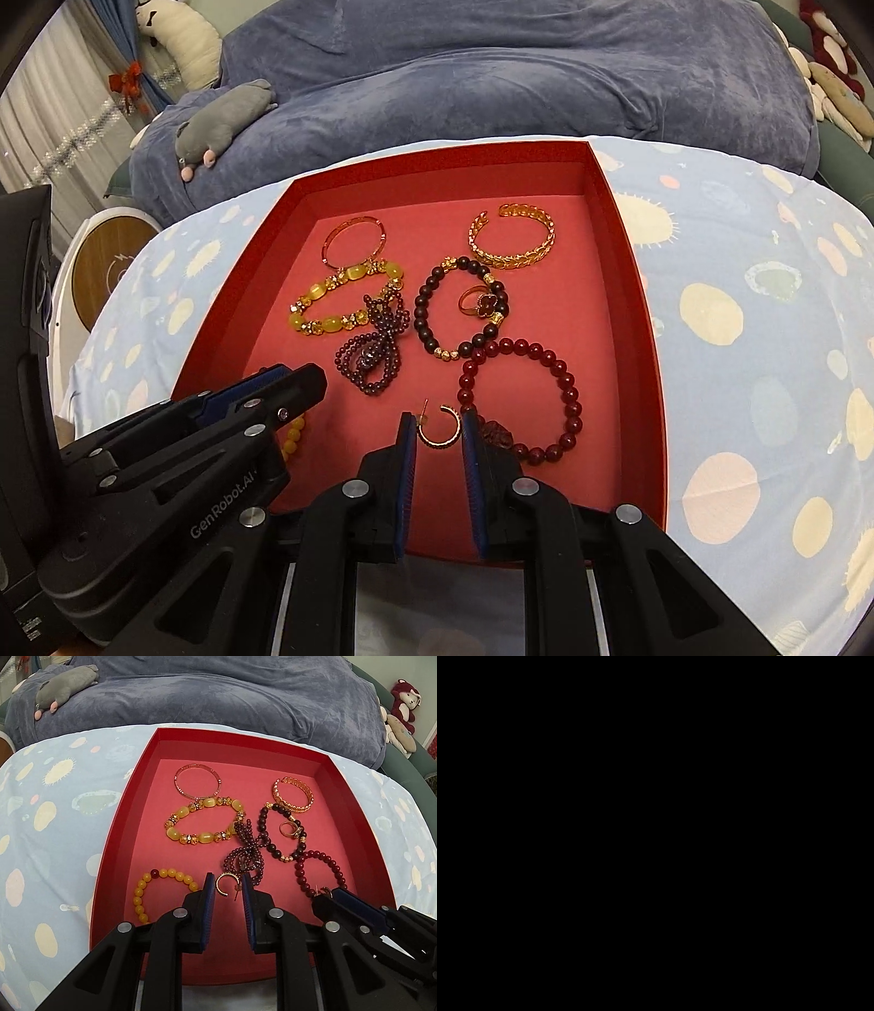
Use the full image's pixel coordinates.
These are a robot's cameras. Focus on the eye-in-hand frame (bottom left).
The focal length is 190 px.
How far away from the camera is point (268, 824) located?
0.640 feet

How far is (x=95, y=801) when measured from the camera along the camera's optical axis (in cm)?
18.1

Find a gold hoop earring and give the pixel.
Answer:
[218, 885]

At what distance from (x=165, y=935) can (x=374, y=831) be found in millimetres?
315

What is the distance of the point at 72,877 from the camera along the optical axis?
13.1 cm

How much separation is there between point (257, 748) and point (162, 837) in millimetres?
162

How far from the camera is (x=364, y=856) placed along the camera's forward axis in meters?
0.153

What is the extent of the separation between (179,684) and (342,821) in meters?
0.808

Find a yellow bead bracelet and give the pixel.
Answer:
[167, 874]

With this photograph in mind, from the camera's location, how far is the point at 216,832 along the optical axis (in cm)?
18.0

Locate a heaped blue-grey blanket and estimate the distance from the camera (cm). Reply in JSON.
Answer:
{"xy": [227, 688], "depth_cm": 60.7}

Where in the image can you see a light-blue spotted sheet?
[47,814]

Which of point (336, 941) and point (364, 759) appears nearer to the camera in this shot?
point (336, 941)

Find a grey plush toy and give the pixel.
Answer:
(64, 685)

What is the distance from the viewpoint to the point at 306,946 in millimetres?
56

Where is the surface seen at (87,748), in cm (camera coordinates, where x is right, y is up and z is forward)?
(-23.1, 14.6, 23.6)

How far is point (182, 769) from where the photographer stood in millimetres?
219

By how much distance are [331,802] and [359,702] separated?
3.819ft

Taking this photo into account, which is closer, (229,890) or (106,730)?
(229,890)

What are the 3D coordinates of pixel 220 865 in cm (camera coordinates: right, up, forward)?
(0.1, -2.8, 16.2)

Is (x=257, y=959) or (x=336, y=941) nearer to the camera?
(x=336, y=941)

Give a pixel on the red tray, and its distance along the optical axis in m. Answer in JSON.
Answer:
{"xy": [227, 736], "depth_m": 0.206}

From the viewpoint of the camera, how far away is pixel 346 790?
18.6 cm
